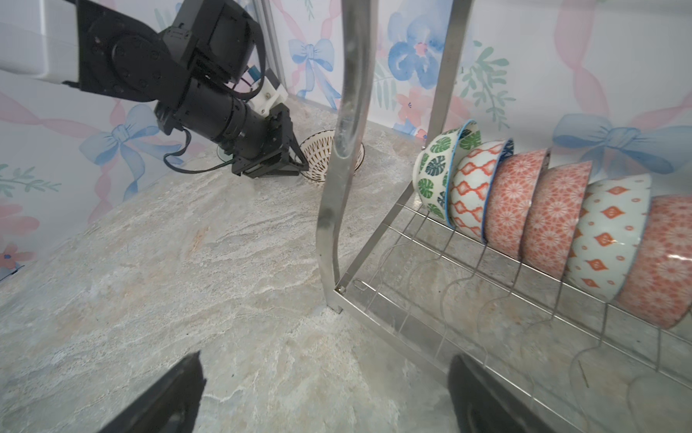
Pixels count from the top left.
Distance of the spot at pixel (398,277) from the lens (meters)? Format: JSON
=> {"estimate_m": 0.349}
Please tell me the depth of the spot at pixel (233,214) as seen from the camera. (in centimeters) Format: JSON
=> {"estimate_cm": 43.1}
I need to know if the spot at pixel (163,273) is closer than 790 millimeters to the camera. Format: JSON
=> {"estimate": true}
